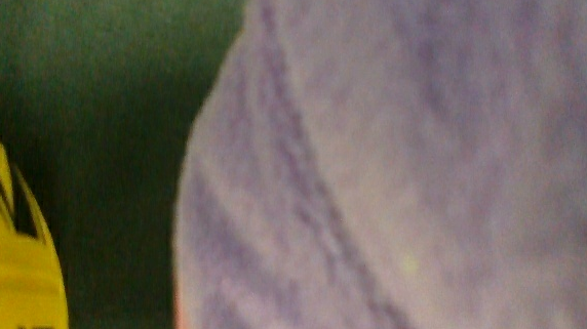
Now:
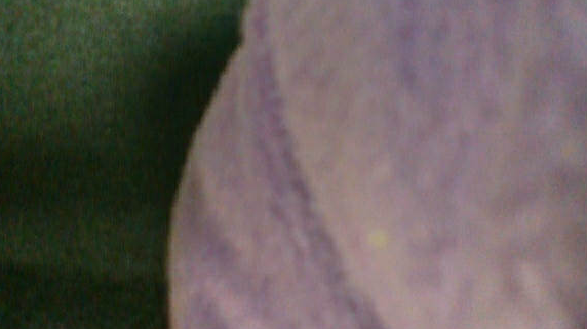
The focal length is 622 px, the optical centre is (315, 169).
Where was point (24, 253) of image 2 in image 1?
out of view
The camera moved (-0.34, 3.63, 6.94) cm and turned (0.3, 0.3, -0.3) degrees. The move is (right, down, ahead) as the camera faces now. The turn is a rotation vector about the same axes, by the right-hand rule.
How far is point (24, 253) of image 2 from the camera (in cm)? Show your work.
Same point in image 1: out of view, so can't triangulate
Depth by eye ≈ 10.9 cm
